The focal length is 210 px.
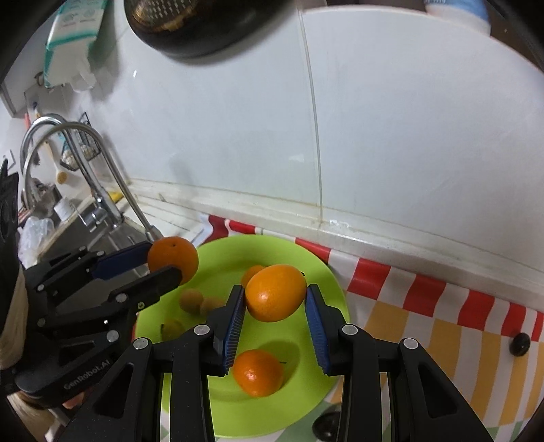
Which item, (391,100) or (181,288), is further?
(181,288)

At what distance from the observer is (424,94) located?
9.0cm

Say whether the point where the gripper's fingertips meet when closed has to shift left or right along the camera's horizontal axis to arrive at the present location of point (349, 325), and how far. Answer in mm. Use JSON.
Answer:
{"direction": "right", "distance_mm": 30}

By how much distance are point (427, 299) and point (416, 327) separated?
0.032 m

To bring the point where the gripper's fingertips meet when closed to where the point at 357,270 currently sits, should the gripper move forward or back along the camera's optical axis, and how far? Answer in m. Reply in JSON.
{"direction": "forward", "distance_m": 0.073}

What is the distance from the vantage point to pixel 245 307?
0.115m

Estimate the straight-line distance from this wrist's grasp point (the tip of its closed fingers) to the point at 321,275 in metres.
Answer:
0.081

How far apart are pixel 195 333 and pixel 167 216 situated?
34.6 centimetres

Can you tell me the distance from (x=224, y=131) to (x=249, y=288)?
0.170 m

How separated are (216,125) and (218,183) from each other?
0.280 feet

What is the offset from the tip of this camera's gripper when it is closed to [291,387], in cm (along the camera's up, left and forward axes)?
(-8.2, -1.2, 0.1)

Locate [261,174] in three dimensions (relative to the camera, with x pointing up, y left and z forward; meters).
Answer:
(0.064, 0.014, 0.220)

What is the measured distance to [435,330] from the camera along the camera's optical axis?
0.144 m

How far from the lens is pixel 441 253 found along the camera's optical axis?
6.15 inches

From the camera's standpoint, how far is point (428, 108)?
0.094 m

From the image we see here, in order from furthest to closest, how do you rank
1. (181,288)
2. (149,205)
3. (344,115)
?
(149,205), (181,288), (344,115)

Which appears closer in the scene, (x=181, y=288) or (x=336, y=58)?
(x=336, y=58)

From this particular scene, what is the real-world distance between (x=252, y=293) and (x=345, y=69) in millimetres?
160

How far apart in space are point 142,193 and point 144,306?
1.322ft

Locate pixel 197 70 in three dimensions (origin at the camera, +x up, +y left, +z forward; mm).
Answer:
(169, 80, 155)

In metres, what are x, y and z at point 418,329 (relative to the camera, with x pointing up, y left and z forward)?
(-0.092, -0.138, 0.151)

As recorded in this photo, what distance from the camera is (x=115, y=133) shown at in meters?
0.327

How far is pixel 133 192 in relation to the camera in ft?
1.436

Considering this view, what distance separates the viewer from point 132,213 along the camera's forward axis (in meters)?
0.418

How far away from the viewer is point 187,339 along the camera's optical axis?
0.069m

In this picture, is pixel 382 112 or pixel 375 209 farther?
pixel 375 209

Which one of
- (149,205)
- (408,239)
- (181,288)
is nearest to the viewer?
(408,239)
